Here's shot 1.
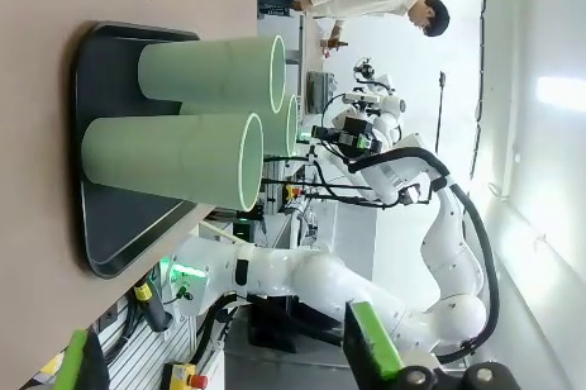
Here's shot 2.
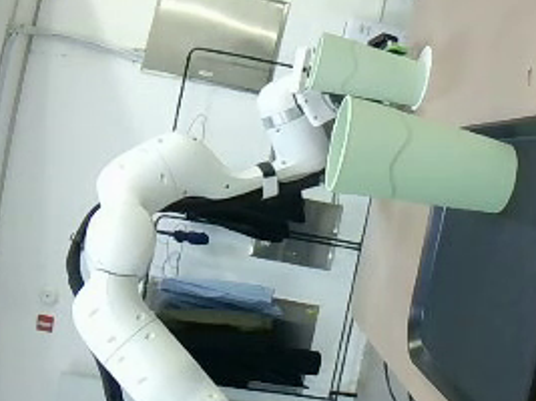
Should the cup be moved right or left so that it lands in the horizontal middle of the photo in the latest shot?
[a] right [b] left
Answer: b
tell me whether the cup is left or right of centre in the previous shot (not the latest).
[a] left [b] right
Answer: a
